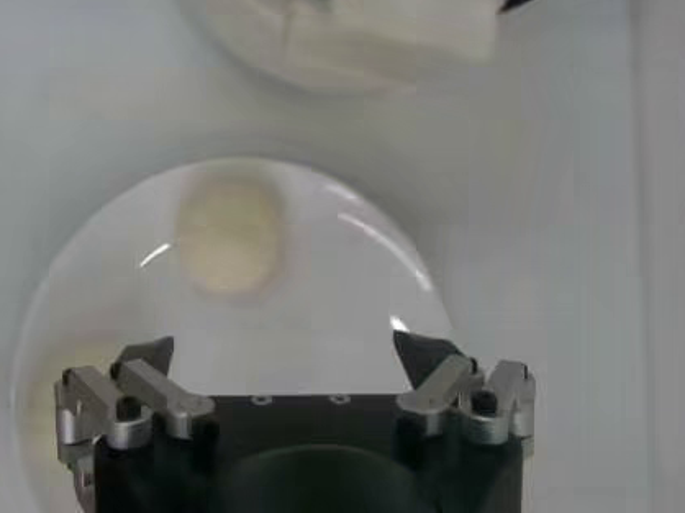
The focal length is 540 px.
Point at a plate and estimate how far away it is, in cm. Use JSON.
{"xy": [297, 338], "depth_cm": 40.3}
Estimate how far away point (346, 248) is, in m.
0.409
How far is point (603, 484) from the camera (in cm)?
44.5
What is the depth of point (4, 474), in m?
0.361
